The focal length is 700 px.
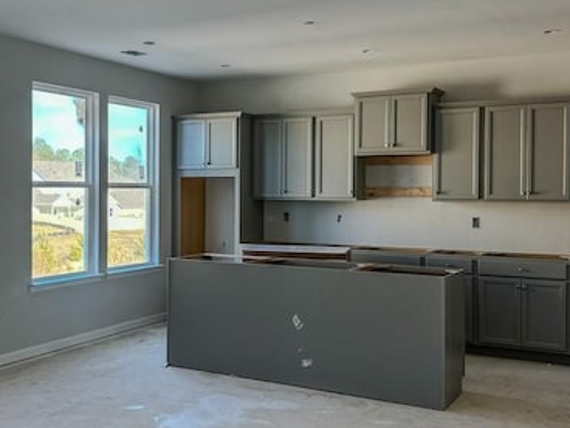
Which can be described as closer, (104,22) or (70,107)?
(104,22)

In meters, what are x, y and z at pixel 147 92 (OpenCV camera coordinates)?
(-1.47, -1.31, 7.35)

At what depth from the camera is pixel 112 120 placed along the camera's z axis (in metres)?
6.91

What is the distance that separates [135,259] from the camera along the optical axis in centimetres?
732

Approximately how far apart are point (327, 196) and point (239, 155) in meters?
1.03

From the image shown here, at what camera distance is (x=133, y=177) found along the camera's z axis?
7266 mm

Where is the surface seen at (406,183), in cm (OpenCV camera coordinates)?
(121, -31, 724)

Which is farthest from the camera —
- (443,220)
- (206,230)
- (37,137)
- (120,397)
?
(206,230)

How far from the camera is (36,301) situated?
5.93 metres

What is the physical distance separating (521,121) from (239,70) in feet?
9.38

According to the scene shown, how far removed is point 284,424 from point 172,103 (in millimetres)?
4408

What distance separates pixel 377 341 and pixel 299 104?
3.53m

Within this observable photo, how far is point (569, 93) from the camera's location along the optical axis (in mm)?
6590

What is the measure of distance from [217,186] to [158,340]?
7.69ft

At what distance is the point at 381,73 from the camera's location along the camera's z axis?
7387mm

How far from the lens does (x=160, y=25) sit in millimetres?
5288

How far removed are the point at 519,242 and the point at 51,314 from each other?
436 cm

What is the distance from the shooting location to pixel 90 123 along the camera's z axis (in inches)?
259

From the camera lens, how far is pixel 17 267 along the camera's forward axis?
226 inches

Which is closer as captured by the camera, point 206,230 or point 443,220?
point 443,220

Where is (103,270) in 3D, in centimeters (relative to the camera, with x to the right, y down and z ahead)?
(-177, 55, 669)

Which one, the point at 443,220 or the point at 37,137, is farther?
the point at 443,220

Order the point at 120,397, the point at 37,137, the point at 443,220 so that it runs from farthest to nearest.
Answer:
the point at 443,220, the point at 37,137, the point at 120,397
